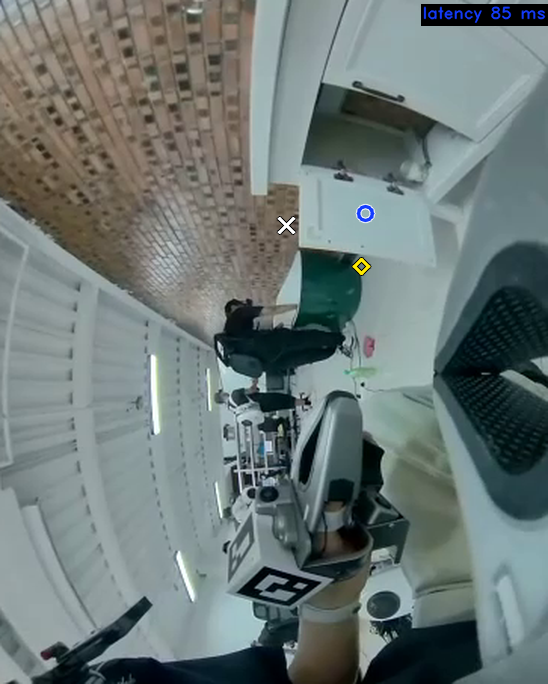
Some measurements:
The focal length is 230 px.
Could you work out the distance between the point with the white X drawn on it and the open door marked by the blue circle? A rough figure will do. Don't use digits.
One hundred eleven centimetres.
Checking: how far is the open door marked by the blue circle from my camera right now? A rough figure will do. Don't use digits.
Sixty-two centimetres.
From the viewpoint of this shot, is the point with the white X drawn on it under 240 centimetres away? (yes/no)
Yes.
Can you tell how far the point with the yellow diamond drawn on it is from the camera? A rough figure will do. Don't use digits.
One hundred eighty-three centimetres.
